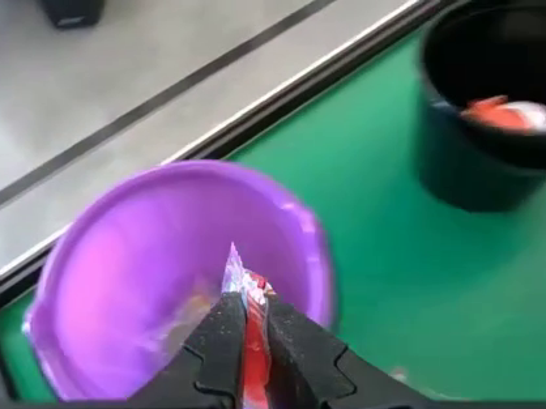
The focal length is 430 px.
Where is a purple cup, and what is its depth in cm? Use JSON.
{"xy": [145, 246], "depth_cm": 31.3}
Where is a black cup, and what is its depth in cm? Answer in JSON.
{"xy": [533, 51], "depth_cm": 34.1}
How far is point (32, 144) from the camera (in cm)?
178.0
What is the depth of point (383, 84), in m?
0.455
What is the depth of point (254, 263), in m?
0.309
